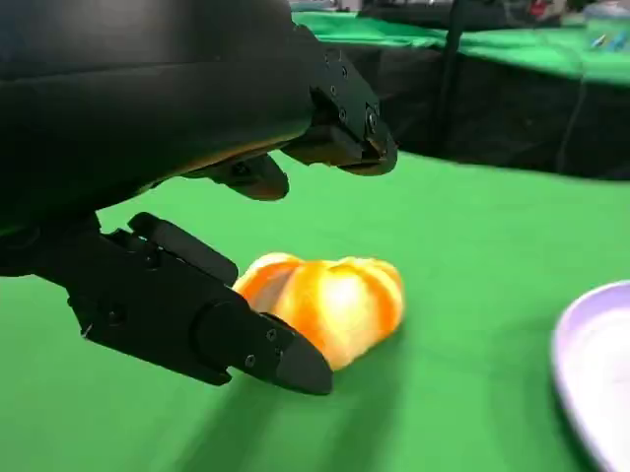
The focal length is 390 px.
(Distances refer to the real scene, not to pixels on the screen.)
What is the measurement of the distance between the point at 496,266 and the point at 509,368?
4.05 inches

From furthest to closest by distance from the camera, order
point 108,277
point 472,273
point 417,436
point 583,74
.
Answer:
point 583,74
point 472,273
point 417,436
point 108,277

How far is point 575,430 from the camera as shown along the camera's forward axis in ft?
0.617

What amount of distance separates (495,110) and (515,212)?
0.418 metres

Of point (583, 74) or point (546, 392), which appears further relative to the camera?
point (583, 74)

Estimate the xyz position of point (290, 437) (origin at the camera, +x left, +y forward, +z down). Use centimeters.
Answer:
(1.2, 18.7, 9.8)

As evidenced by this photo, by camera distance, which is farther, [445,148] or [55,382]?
[445,148]

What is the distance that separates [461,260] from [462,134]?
522mm

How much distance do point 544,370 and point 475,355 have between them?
1.51 inches

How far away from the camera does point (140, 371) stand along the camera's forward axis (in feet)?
0.726

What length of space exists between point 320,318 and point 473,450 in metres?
0.098

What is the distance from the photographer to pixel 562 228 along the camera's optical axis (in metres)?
0.349

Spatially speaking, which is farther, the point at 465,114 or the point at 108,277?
the point at 465,114

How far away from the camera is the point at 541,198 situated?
1.299 ft

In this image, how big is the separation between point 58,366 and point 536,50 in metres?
0.797

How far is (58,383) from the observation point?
0.215 m

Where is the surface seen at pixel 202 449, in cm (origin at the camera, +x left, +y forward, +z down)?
(5.3, 18.2, 10.1)

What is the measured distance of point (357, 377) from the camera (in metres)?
0.217

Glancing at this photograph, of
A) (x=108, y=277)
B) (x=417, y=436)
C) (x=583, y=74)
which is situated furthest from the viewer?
(x=583, y=74)

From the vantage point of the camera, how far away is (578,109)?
64.8cm

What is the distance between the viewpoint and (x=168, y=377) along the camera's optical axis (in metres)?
0.218

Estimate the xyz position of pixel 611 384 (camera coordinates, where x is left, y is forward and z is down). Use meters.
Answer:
(-0.157, 0.201, 0.079)

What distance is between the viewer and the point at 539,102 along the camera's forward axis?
671mm
